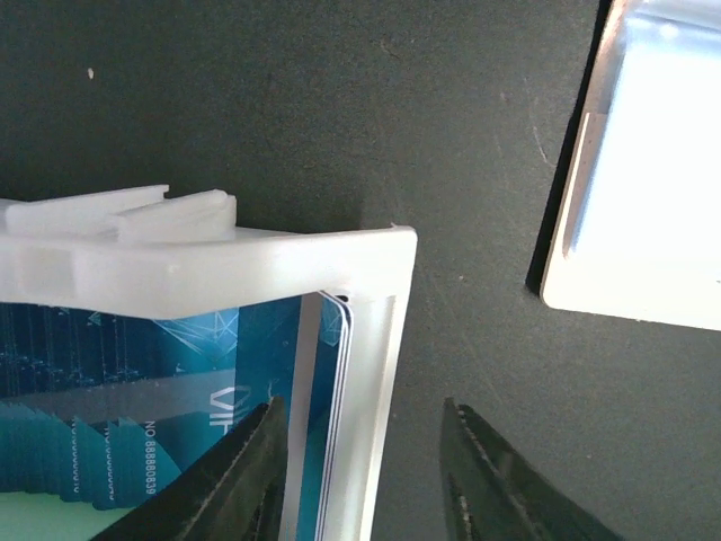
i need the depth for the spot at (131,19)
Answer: 12.2 cm.
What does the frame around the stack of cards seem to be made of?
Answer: It looks like it's made of smooth, rigid plastic.
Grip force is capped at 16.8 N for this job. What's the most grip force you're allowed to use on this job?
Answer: I'm allowed to use up to 16.8 N of grip force.
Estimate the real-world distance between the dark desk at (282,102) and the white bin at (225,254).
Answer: 7.7 cm.
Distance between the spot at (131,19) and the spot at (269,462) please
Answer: 12.3 cm.
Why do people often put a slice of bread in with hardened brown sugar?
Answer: The bread gives off moisture that the sugar takes up, which softens it again.
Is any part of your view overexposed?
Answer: Yes, the pale object at the upper right is so bright that much of its surface looks washed out.
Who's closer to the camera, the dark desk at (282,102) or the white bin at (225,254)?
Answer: The white bin.
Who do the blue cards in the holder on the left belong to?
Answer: I can't tell from the photo who owns them.
